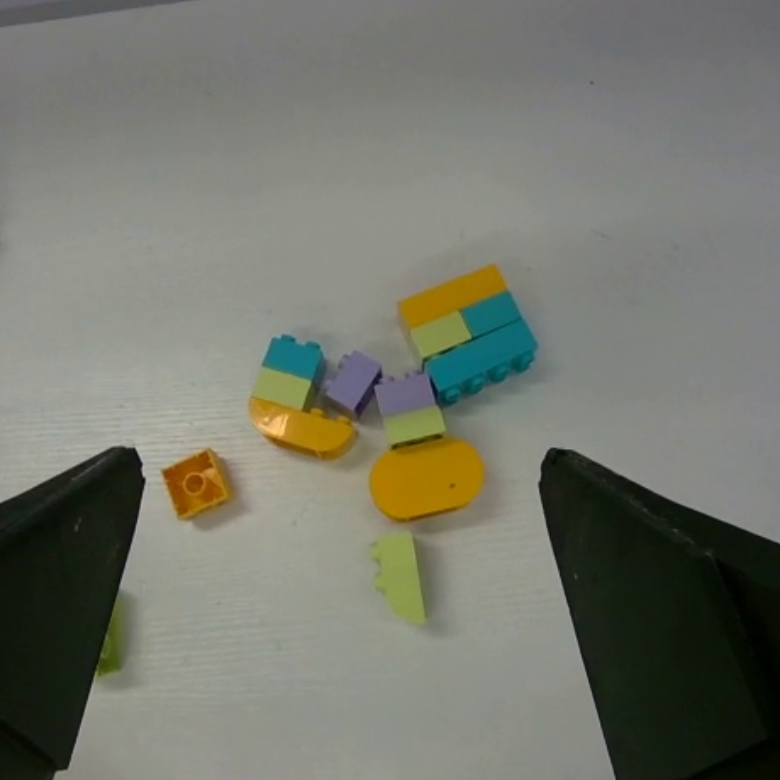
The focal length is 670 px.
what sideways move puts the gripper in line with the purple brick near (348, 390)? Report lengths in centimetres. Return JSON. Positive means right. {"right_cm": 0.6}
